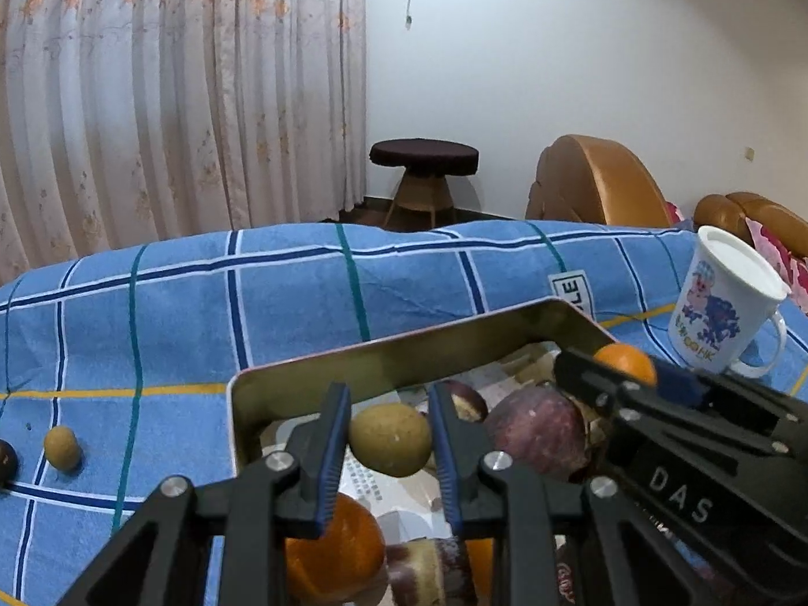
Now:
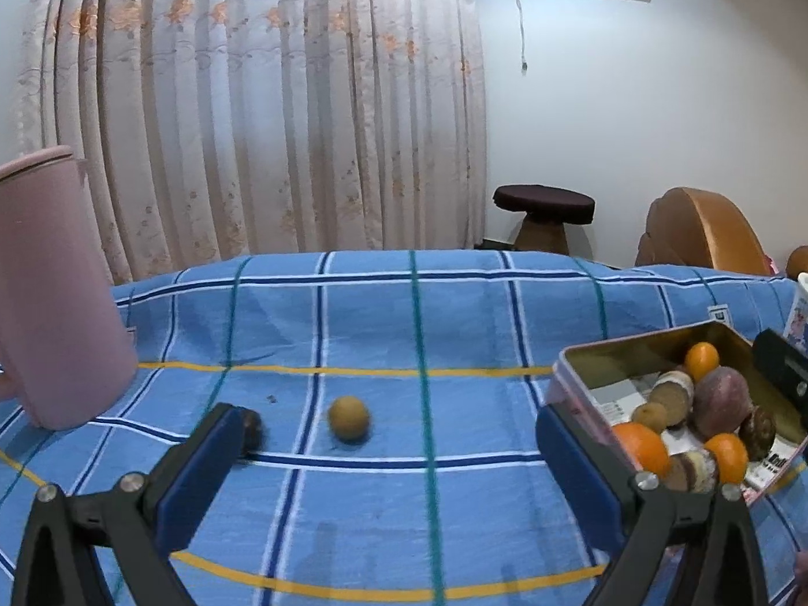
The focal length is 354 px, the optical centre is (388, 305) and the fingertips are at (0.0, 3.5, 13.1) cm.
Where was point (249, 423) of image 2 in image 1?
out of view
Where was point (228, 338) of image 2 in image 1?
[6, 364]
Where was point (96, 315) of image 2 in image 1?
out of view
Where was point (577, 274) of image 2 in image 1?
[325, 250]
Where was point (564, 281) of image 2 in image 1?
[305, 261]
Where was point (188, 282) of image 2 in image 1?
out of view
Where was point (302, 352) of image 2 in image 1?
[50, 374]
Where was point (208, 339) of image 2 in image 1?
out of view
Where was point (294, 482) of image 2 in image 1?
[30, 513]
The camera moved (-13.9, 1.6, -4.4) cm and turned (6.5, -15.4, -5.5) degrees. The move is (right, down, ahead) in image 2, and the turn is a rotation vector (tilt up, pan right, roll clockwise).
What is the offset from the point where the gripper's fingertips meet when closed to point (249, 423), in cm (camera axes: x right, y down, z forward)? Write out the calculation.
Same point in image 1: out of view, so can't triangulate
Depth ≈ 19.3 cm
Right of the camera ≈ -8.4 cm
Down from the camera ≈ 7.1 cm
From the fingertips = (right, down, depth) - fingertips = (-8.4, 7.1, 19.3) - (0.0, 3.5, 13.1) = (-8.4, 3.6, 6.2) cm
Would closing now pinch that exact spot? no
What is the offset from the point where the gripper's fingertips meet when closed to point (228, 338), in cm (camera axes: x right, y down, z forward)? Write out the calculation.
Same point in image 1: (6, 364)
Lens distortion: too large to triangulate
Depth ≈ 27.7 cm
Right of the camera ≈ -13.5 cm
Down from the camera ≈ 2.8 cm
From the fingertips = (right, down, depth) - fingertips = (-13.5, 2.8, 27.7) - (0.0, 3.5, 13.1) = (-13.5, -0.7, 14.6) cm
Would closing now pinch that exact spot? no
